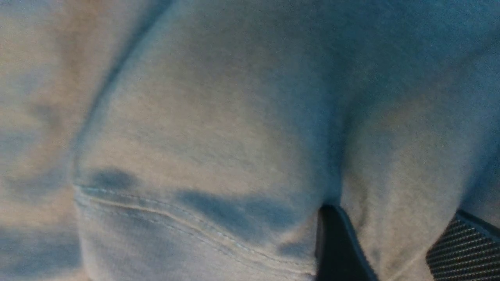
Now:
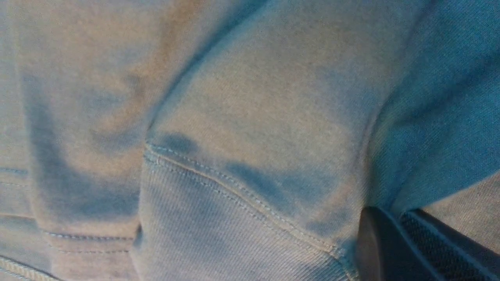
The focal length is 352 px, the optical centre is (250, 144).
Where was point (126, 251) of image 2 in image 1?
out of view
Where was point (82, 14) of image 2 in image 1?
out of view
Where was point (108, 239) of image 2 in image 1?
out of view
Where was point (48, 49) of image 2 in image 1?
out of view
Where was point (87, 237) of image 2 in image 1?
out of view
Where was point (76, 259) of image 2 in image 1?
out of view
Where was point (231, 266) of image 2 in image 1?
out of view
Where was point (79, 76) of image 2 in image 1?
out of view
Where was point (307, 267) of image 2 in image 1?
out of view
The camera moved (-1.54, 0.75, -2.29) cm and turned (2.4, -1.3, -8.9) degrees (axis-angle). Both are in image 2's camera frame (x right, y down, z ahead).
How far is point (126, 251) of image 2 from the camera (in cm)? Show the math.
Match in image 1: out of view, so can't triangulate
Depth by eye ~ 15.4 cm
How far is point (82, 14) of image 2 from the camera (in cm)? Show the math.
Match in image 1: out of view, so can't triangulate
Depth by eye ~ 12.8 cm
